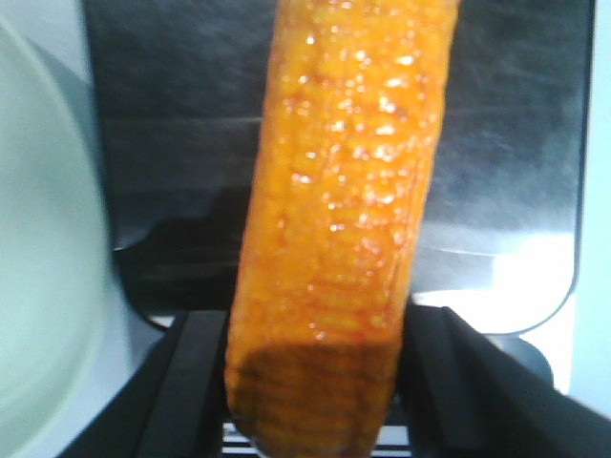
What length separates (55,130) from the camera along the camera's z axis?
172 mm

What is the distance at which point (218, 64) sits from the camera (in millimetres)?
136

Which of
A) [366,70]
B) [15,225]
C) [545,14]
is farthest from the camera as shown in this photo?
[15,225]

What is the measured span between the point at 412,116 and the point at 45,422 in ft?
0.545

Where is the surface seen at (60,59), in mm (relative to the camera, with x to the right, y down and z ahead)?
(-81, -53, 158)

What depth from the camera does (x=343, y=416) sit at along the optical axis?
0.096 metres

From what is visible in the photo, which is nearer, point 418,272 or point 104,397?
point 418,272

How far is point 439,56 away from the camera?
0.095m

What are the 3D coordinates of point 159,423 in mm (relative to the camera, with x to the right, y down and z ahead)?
(-24, 34, 78)

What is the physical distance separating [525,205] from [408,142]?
0.210ft

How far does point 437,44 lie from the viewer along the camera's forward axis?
0.309ft

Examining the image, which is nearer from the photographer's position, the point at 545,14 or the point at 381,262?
the point at 381,262

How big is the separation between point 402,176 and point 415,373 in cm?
4.1

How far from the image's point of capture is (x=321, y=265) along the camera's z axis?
0.094 m

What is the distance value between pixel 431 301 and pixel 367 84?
0.080 meters

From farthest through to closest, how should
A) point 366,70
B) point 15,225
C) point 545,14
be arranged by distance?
1. point 15,225
2. point 545,14
3. point 366,70

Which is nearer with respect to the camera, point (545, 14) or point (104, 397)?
point (545, 14)

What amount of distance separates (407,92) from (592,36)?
0.251ft

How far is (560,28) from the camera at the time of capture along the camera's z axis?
0.427 feet

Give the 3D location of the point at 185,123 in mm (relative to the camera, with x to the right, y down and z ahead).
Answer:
(-35, -28, 139)

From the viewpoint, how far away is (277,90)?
9.5cm

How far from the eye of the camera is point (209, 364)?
0.092m

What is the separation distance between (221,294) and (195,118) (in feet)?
0.178
